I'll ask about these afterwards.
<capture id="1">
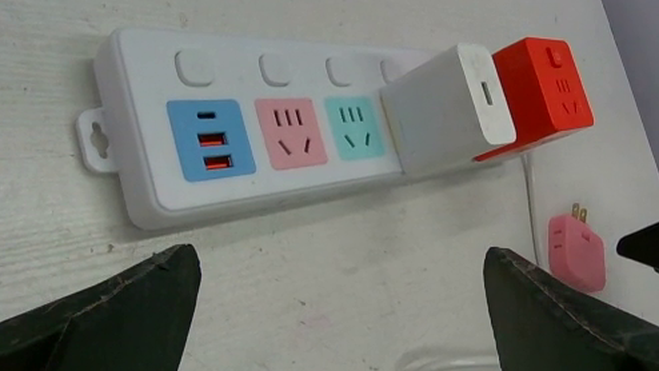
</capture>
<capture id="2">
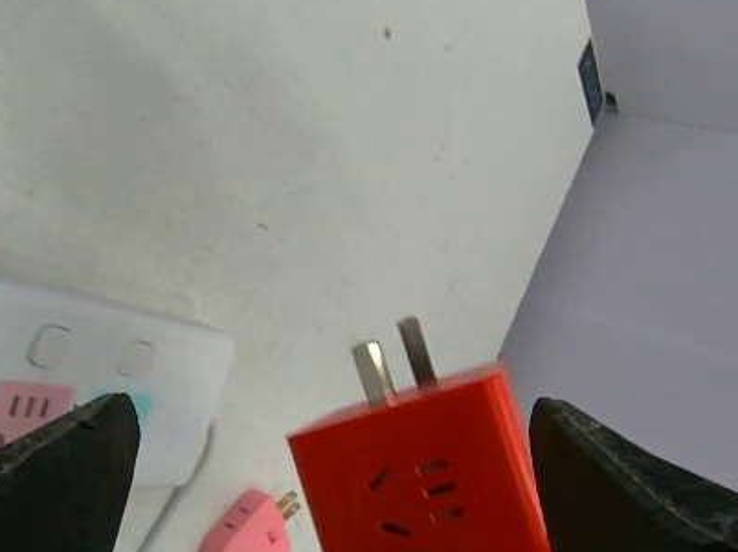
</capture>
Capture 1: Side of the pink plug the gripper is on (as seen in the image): left
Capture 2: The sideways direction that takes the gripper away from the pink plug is right.
